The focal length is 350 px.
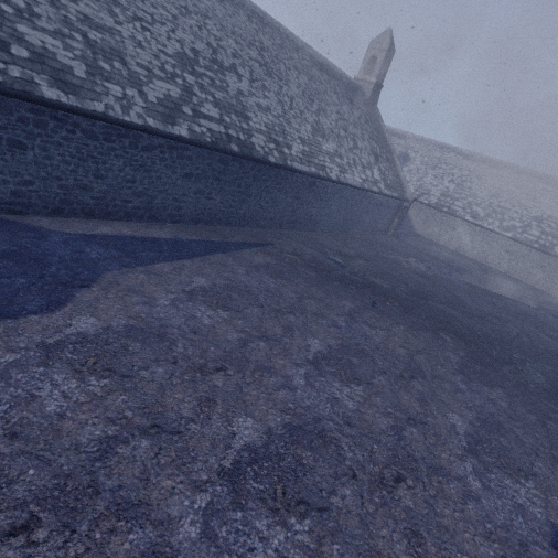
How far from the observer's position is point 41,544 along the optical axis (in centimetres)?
319

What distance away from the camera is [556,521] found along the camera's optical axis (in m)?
5.57

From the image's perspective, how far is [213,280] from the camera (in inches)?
369

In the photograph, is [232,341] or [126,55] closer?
[232,341]

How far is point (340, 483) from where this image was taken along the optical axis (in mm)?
4852

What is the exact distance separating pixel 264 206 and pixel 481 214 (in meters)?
25.1

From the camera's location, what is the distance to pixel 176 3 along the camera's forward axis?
13.2 meters

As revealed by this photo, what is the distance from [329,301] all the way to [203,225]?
5.81 meters

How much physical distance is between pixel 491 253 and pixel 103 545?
113 ft

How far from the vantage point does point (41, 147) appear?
866cm

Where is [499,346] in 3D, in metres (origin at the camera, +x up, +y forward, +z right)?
(-2.39, 12.29, 7.77)

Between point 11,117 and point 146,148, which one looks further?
point 146,148

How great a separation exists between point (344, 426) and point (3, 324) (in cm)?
566

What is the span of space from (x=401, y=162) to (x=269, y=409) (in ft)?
124

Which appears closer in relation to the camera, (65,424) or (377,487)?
(65,424)

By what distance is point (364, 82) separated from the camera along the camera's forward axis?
2637 cm

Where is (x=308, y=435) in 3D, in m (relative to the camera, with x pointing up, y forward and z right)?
(-2.44, 5.48, 0.46)

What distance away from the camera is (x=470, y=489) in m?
5.58

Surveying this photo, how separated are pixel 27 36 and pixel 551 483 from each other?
14.5m

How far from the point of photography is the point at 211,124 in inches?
479

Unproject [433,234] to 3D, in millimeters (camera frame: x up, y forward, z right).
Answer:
(4273, 33648, 14864)

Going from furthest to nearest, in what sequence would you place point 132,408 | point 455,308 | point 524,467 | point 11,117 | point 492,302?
point 492,302 > point 455,308 > point 11,117 > point 524,467 > point 132,408

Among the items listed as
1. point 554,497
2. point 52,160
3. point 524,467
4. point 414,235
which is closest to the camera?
point 554,497
